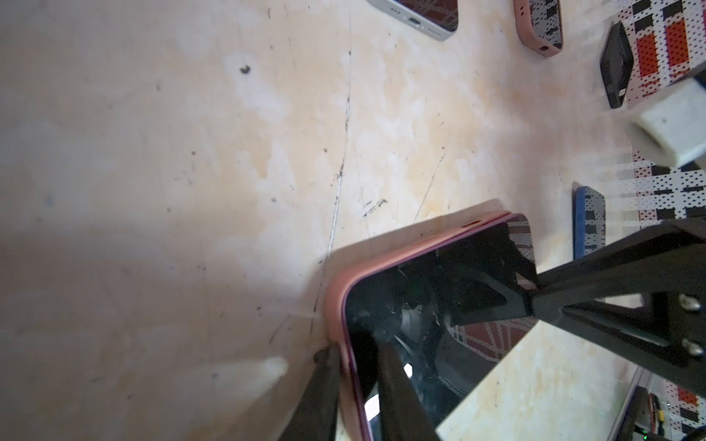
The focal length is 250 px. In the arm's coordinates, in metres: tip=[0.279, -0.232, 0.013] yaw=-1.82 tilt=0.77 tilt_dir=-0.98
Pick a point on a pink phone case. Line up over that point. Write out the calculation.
Pink phone case: at (356, 273)
Going straight down, the gripper lands at: (355, 361)
Offset right in the picture ~ 0.001 m
Offset up in the picture ~ 0.031 m
Picture right, in the arm's axes = (cos(yaw), sin(yaw)) = (cos(-1.82), sin(-1.82)) = (-0.247, -0.969)
Picture up, in the arm's axes = (-sin(yaw), cos(yaw)) = (0.969, -0.247)
Move = offset right * picture right + offset up * picture up = 0.001 * (-0.247, -0.969) + 0.031 * (0.969, -0.247) = (0.030, -0.009) m
Target = tip + move = (0.279, -0.232) + (0.030, -0.009) = (0.309, -0.241) m
Length of the move = sqrt(0.030**2 + (-0.009)**2) = 0.031 m
Lined up to begin with (within 0.02 m)? 0.031 >= 0.02, so no
